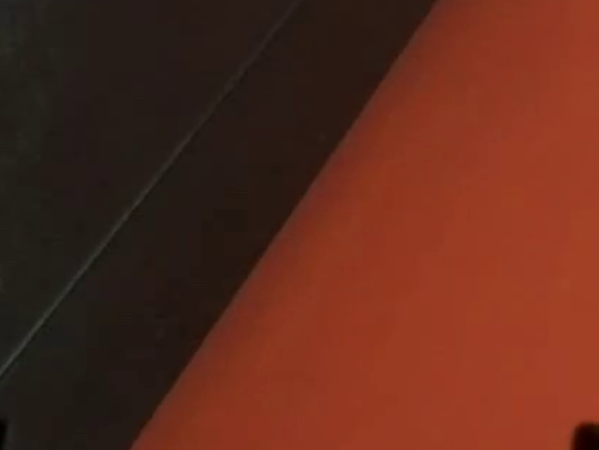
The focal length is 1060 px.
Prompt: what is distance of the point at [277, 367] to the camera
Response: Approximately 0.429 meters.

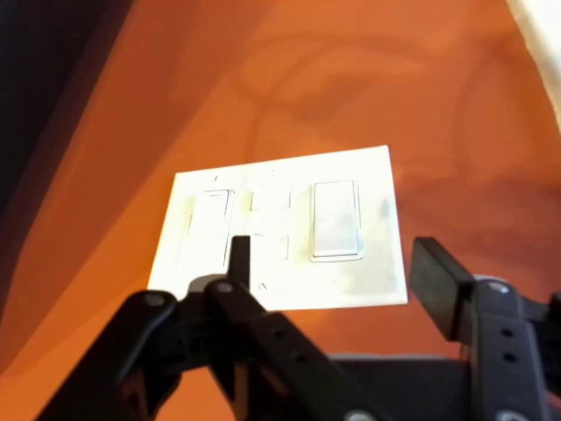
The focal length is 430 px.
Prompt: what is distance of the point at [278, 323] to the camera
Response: Approximately 0.098 meters.

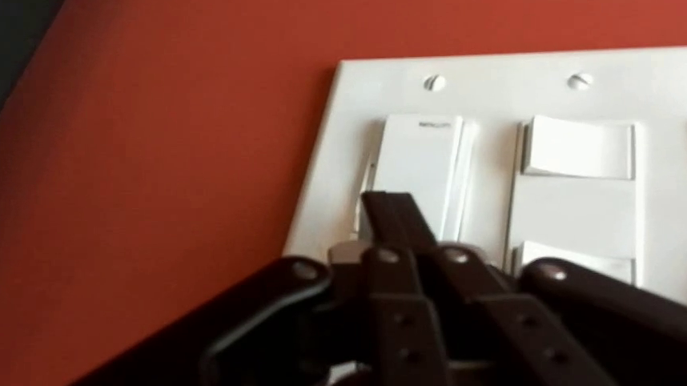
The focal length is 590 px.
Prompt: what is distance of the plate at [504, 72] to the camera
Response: Approximately 0.191 meters.

